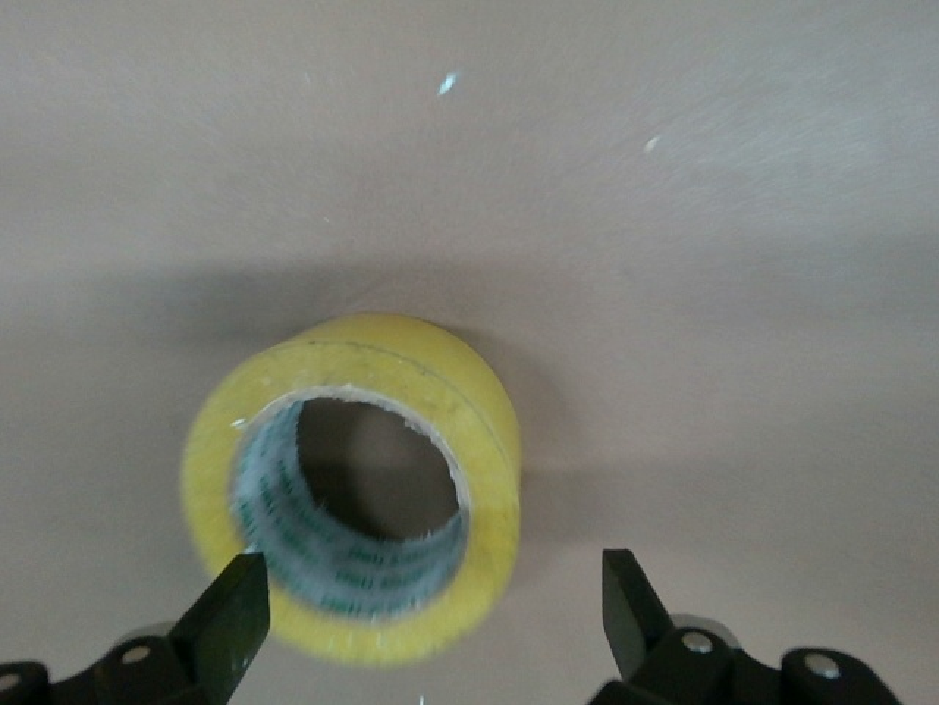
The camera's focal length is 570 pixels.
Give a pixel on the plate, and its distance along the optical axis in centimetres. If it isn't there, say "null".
null

